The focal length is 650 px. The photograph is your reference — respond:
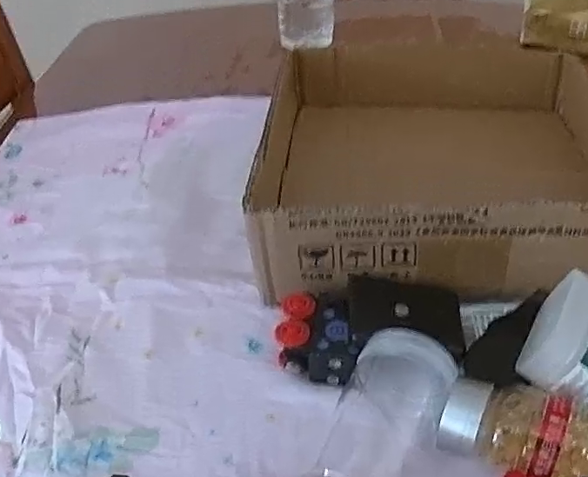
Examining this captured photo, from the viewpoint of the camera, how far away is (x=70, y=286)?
1.440 feet

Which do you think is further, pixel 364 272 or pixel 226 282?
pixel 226 282

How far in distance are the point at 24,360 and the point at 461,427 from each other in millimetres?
271

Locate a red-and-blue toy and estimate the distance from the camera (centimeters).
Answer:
(307,341), 35.3 centimeters

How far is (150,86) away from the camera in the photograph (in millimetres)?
679

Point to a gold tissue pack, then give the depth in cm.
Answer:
(577, 20), 65.8 cm

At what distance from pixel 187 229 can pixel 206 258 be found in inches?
1.46

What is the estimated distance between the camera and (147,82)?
689mm

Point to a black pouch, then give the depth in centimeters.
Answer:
(407, 311), 36.0 centimeters

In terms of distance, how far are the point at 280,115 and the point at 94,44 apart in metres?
0.439

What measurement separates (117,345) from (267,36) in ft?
1.575

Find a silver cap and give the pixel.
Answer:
[462,416]

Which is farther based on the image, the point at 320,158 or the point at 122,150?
the point at 122,150

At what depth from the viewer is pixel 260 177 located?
1.308 ft

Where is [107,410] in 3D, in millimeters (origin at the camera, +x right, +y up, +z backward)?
(-110, -97, -357)

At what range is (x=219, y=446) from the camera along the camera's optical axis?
33.6 cm

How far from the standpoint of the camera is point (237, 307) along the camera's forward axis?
0.414 metres

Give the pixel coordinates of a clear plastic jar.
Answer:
(377, 415)

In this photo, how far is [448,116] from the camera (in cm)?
55.6

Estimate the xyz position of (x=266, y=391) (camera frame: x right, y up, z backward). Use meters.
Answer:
(-0.016, -0.086, -0.361)

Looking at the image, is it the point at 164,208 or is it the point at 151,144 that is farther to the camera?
the point at 151,144

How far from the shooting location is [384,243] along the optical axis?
1.212ft
